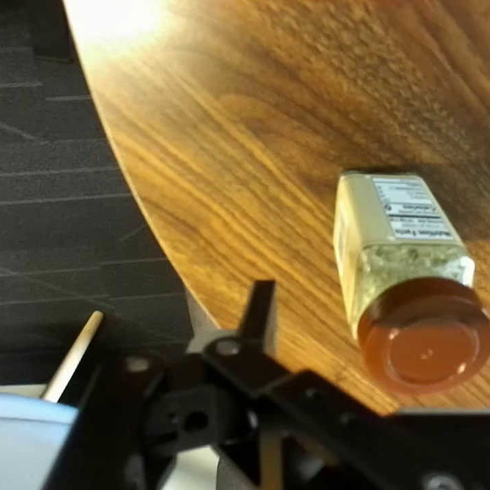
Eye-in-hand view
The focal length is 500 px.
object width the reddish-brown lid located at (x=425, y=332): 4.2 centimeters
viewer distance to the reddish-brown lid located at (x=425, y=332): 15.9 centimeters
